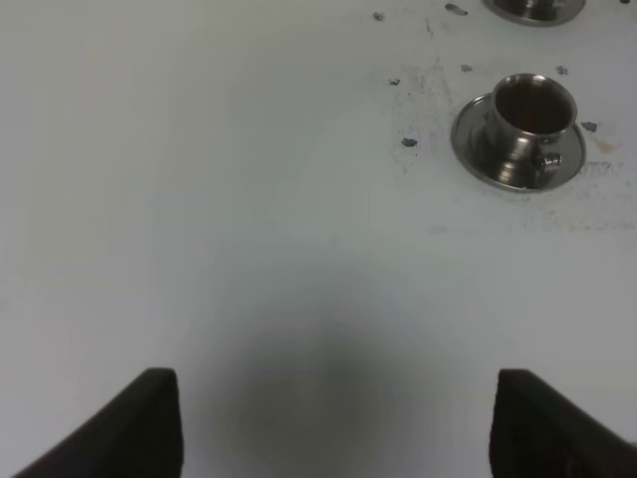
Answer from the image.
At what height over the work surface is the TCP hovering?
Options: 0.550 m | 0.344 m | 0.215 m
0.215 m
